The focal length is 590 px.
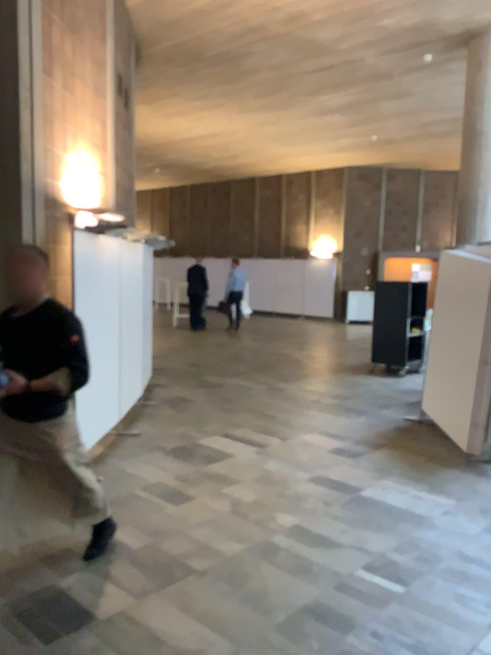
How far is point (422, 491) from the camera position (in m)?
4.41

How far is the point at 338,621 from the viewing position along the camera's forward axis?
282 cm

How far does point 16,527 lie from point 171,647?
3.34 feet

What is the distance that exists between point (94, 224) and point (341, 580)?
328 centimetres

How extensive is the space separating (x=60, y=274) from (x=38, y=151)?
3.19ft

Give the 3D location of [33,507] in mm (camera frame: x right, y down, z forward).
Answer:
(-1117, 948, 3097)

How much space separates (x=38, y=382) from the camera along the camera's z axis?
2.86 m

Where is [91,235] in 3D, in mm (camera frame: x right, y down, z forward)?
(-1301, -778, 4992)

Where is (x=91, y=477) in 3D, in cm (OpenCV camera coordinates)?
(-88, 86, 337)

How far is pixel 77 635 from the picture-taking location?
2675 mm

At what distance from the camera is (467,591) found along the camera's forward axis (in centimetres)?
309

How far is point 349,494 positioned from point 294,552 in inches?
39.9

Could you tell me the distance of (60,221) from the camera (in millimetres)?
4753

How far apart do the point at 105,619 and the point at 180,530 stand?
97 cm

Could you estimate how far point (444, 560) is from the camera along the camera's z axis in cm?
341

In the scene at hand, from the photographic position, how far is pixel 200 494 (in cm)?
431

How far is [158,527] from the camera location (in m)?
3.77

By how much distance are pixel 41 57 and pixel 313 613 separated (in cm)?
407
